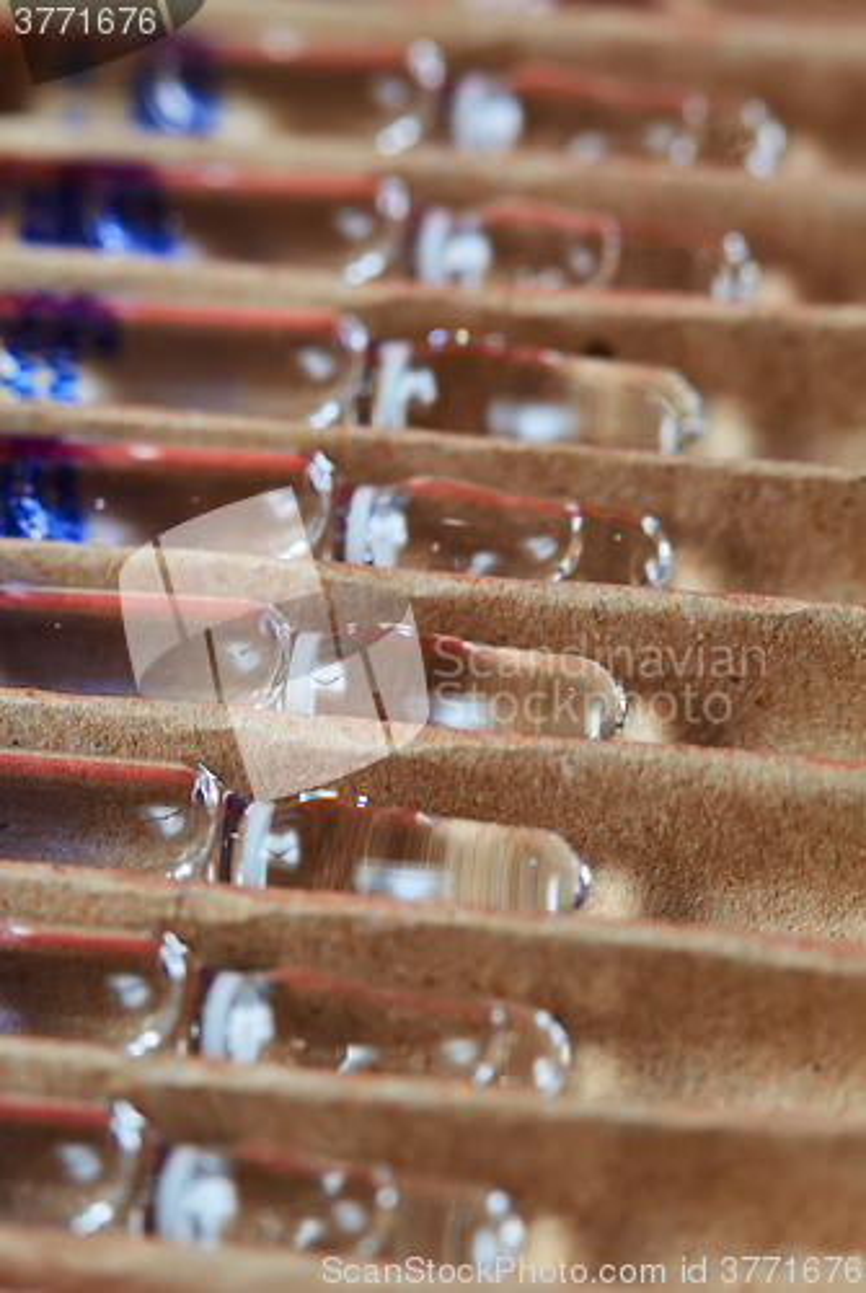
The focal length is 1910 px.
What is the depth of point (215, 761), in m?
0.13
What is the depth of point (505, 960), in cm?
11.8
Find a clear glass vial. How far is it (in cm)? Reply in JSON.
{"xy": [531, 394], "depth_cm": 14.7}
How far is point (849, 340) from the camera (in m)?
0.15
